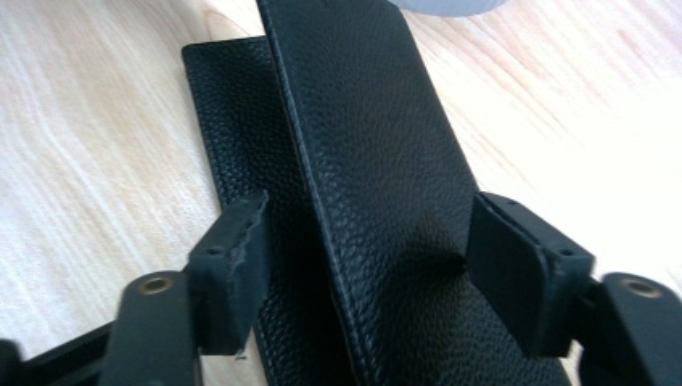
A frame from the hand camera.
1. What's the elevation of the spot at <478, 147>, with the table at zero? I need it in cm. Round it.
about 0 cm
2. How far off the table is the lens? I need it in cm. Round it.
about 13 cm
